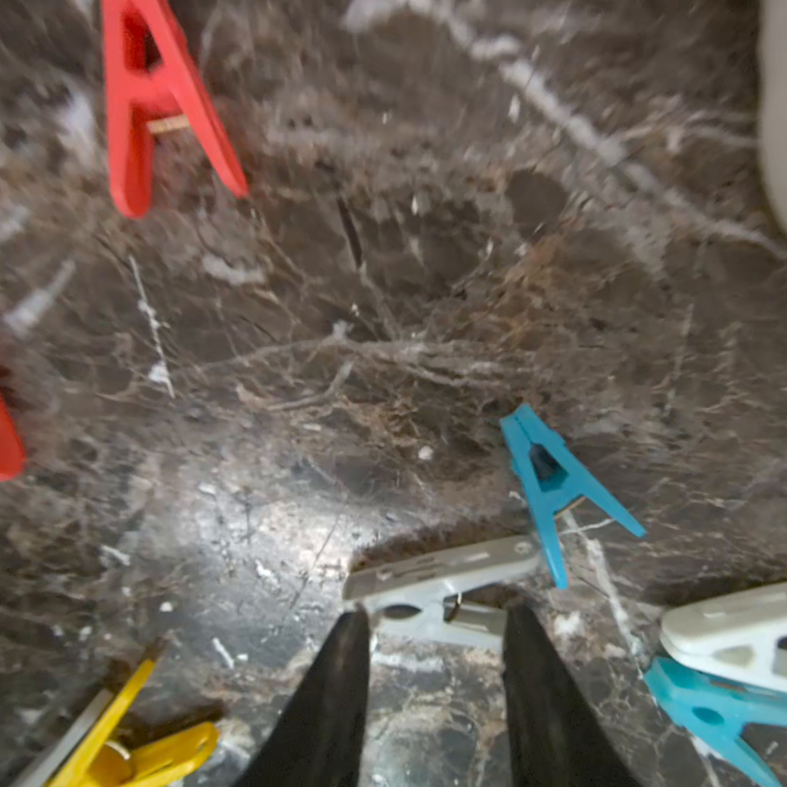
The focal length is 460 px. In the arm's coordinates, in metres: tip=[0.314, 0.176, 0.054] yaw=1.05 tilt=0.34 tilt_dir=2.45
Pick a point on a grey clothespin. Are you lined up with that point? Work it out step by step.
Grey clothespin: pixel (441, 584)
Spot straight below the gripper: (428, 545)
Offset right in the picture ≈ 0.002 m
Offset up in the picture ≈ -0.006 m
Picture right, in the arm's axes = (cos(yaw), sin(yaw)) = (cos(1.05), sin(1.05)) = (0.498, 0.867)
Picture up, in the arm's axes = (-sin(yaw), cos(yaw)) = (-0.867, 0.498)
Move = offset right * picture right + offset up * picture up = 0.002 * (0.498, 0.867) + (-0.006) * (-0.867, 0.498) = (0.006, -0.001) m
Target = tip + move = (0.314, 0.176) + (0.006, -0.001) = (0.320, 0.175) m
Distance to move = sqrt(0.006^2 + (-0.001)^2) = 0.006 m
Lined up (within 0.02 m)? 0.006 < 0.02, so yes
